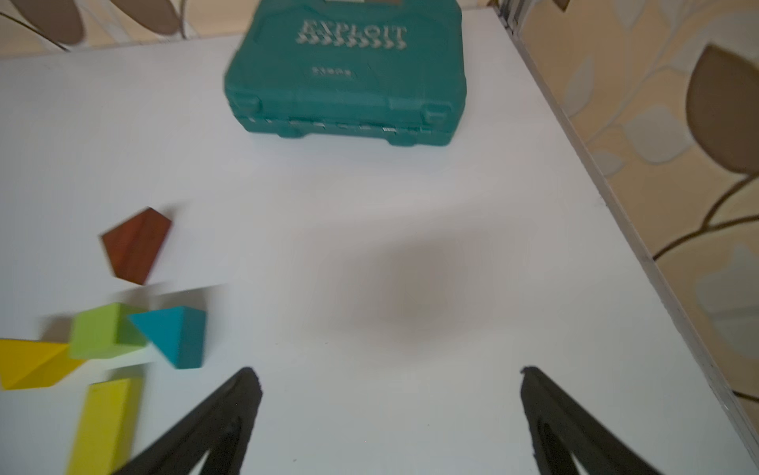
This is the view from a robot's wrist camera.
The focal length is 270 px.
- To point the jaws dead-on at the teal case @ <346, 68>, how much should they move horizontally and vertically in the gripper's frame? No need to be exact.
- 4 centimeters to the left / 11 centimeters up.
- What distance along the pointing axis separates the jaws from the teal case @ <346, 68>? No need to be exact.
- Approx. 26 centimeters.
